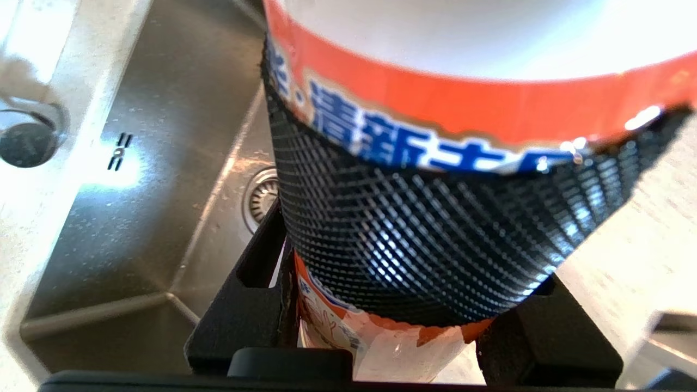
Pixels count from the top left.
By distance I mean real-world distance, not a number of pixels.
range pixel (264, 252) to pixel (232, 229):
466 millimeters
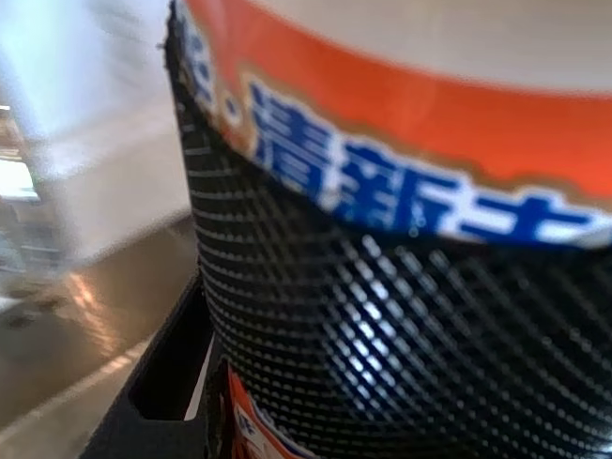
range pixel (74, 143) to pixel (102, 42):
95 millimeters
